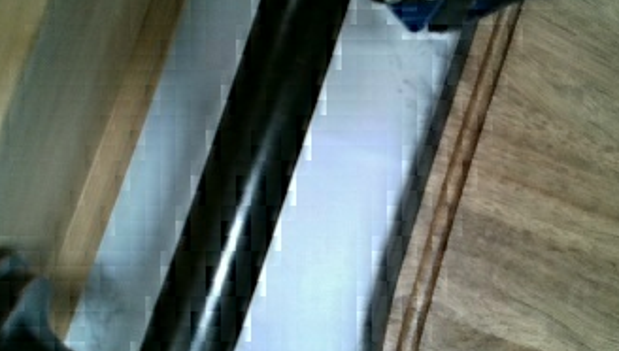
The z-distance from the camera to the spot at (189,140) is twenty-one centimetres.
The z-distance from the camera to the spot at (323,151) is twenty-two centimetres.
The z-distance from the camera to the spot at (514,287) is twenty-two centimetres.
